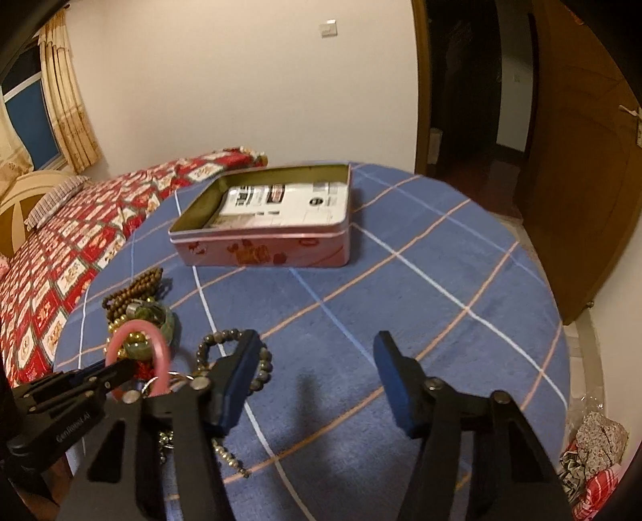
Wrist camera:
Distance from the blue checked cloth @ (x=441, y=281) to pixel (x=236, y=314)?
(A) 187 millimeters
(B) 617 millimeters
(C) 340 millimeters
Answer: (A)
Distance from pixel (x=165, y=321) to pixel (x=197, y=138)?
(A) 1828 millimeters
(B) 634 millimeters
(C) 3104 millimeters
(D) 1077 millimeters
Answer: (A)
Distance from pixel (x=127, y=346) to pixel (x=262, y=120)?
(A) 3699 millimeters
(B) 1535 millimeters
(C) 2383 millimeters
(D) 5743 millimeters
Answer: (B)
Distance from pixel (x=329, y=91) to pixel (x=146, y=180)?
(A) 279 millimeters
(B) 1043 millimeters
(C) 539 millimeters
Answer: (B)
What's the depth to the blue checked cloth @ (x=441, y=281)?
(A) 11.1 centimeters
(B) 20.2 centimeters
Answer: (B)
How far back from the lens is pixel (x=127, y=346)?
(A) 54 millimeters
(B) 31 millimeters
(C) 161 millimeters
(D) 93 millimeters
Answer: (C)
